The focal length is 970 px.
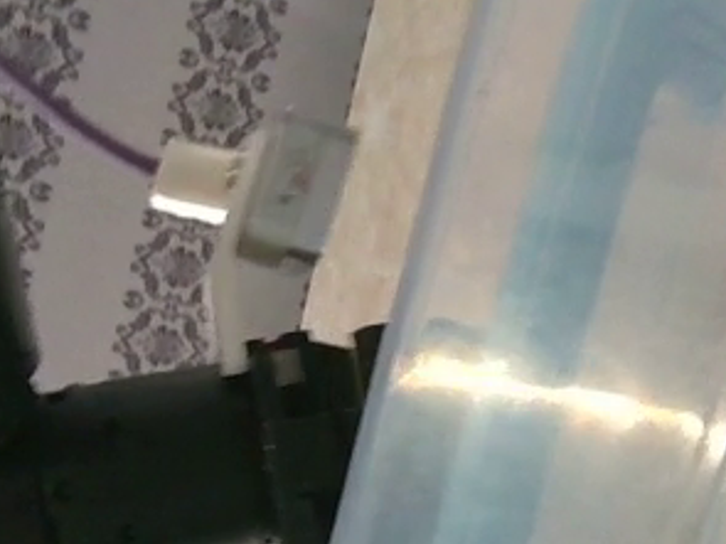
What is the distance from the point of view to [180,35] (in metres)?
0.73

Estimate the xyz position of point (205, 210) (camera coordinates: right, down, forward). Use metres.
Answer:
(-0.046, -0.018, 0.295)

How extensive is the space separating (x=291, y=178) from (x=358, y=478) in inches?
3.41

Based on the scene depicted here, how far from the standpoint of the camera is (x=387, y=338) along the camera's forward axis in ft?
0.80

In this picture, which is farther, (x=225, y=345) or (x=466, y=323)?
(x=225, y=345)

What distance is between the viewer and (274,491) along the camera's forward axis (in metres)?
0.26

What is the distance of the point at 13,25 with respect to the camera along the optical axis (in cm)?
68.0

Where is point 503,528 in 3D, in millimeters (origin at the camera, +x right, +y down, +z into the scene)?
(35, 64, 235)

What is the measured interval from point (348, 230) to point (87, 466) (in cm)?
41.4

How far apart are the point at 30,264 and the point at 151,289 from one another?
84 mm

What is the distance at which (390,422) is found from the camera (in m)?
0.24

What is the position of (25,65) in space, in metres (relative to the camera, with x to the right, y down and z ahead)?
(-0.223, -0.137, 0.684)

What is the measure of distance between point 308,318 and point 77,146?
0.653 ft

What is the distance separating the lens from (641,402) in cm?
23.3

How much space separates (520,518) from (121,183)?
1.774 feet

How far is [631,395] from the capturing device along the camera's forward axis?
234mm

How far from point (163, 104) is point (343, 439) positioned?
0.51 meters

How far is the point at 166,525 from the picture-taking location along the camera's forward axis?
0.845 ft

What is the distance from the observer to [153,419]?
0.26 metres
